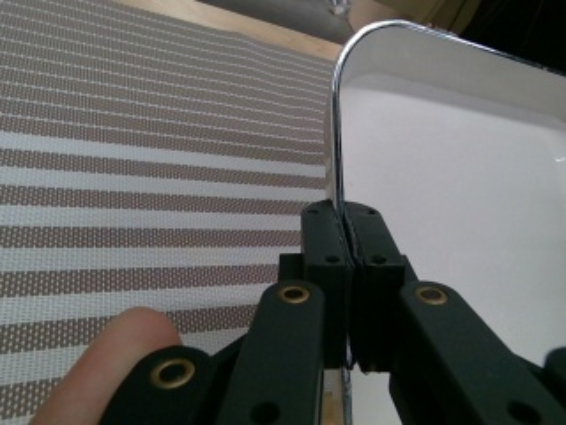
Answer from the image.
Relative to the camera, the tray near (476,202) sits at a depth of 6.4 inches.
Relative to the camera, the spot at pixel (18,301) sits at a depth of 6.3 inches.
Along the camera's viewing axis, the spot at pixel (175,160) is 9.3 inches out.
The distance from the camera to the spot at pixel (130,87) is 10.1 inches.
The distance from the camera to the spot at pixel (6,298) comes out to 6.3 inches.
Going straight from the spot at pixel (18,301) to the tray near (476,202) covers 7.7 inches.
